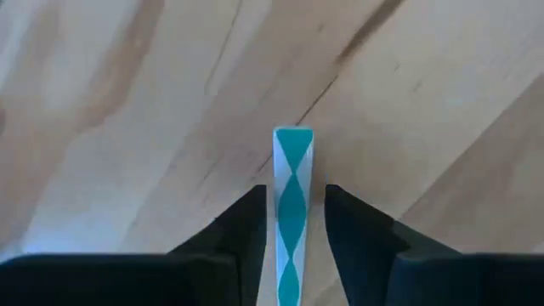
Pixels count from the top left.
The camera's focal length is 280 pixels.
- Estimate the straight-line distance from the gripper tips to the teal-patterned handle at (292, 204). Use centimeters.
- 0.5 cm
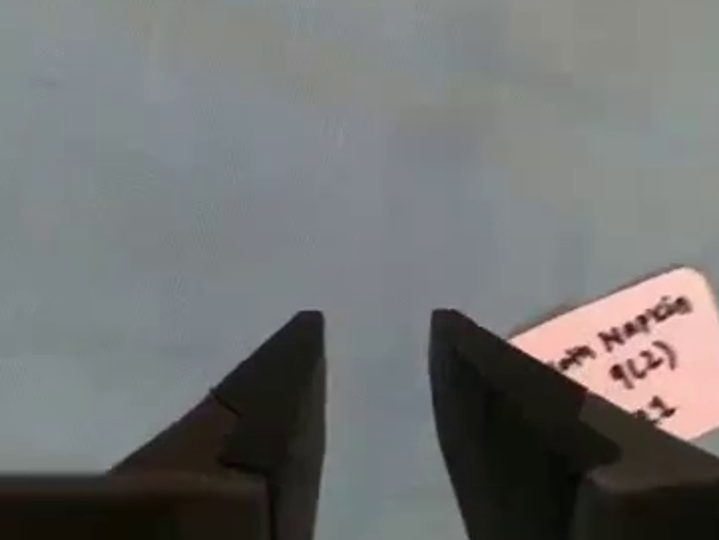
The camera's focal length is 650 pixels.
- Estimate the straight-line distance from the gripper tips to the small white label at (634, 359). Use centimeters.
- 6.9 cm
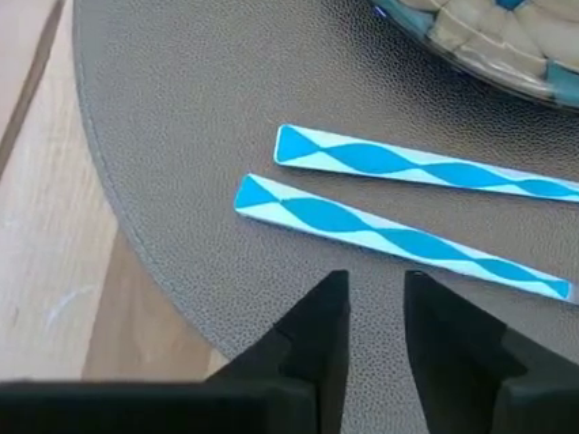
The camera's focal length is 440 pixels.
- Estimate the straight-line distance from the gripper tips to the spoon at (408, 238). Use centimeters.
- 5.6 cm
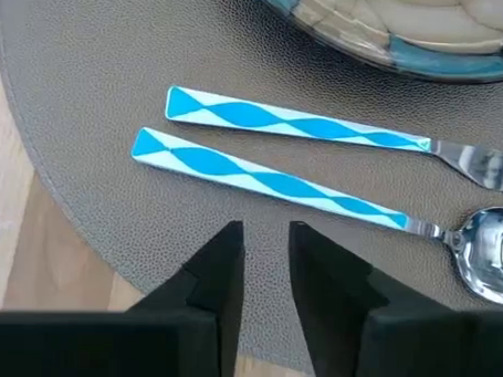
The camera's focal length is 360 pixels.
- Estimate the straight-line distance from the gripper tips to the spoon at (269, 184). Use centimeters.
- 5.3 cm
